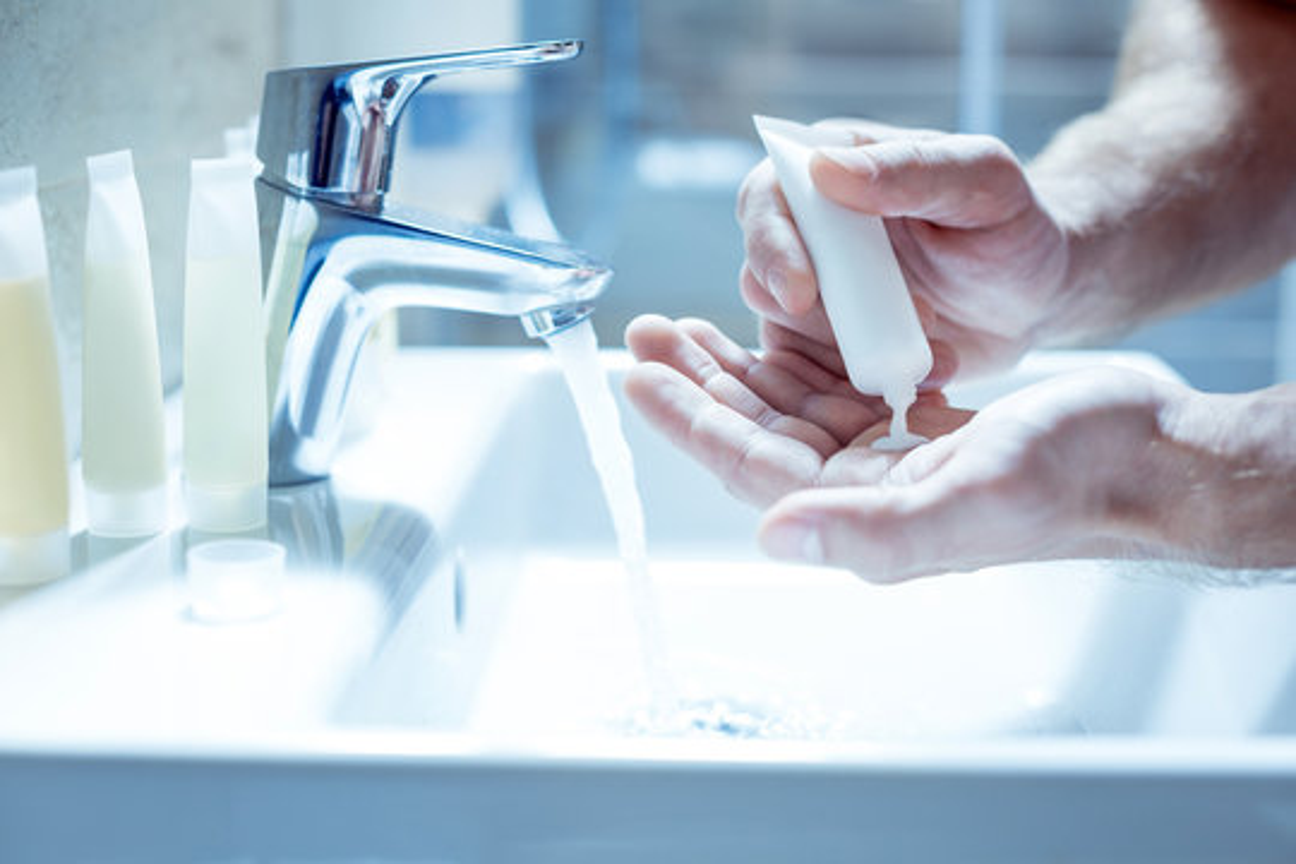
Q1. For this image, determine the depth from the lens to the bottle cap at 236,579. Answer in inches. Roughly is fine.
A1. Approximately 25 inches

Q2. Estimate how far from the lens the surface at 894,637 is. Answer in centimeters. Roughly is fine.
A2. Approximately 87 centimeters

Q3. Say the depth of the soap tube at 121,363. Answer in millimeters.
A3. Approximately 698 millimeters

